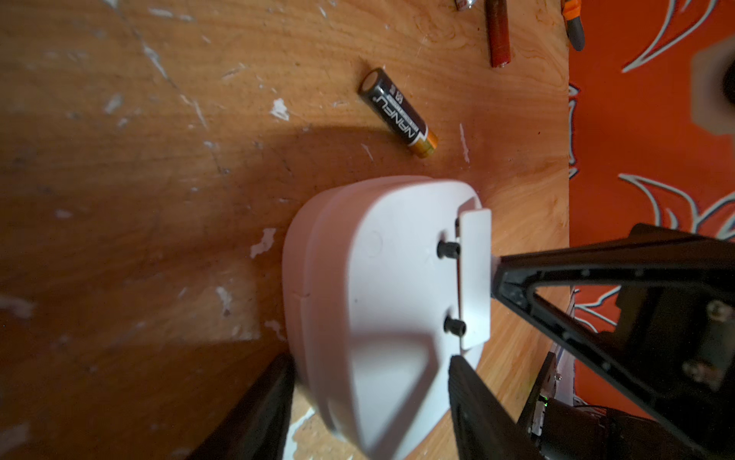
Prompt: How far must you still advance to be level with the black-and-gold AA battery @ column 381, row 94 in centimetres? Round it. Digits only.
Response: 6

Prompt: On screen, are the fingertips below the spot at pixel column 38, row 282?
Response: yes

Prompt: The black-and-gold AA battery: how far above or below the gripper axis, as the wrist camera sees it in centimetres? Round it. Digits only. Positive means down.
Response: -8

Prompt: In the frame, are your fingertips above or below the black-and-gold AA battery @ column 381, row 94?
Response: below

